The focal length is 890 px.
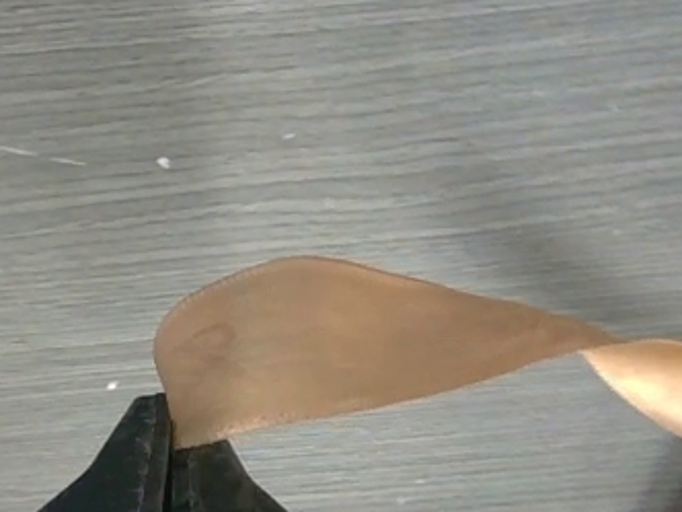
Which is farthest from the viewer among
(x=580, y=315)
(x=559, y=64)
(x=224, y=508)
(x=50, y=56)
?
(x=580, y=315)

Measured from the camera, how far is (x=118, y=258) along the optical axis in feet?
0.857

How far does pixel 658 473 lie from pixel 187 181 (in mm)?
185

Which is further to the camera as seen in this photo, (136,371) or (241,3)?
(136,371)

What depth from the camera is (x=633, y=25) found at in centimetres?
26.6

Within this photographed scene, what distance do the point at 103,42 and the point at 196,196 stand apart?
5.1cm

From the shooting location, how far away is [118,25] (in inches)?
9.54

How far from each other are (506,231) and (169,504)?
194 millimetres

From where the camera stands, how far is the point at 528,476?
0.306 metres

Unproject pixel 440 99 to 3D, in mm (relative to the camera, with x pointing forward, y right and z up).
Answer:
(263, 27, 44)

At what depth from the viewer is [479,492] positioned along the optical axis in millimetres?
305

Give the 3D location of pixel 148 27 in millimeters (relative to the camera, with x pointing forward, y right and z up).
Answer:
(244, -53, 63)

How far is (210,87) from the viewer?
0.824ft

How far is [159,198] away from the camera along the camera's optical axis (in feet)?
0.847

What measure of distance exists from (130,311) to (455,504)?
0.419ft

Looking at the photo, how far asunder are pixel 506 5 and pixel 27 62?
0.133m

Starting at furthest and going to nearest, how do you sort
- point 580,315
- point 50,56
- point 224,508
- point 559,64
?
point 580,315
point 559,64
point 50,56
point 224,508

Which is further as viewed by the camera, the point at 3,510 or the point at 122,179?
the point at 3,510

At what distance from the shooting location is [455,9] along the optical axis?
0.842 ft

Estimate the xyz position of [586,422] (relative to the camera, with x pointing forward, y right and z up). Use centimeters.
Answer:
(30.3, 7.8, -5.4)

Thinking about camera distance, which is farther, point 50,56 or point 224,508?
point 50,56

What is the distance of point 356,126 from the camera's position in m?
0.262
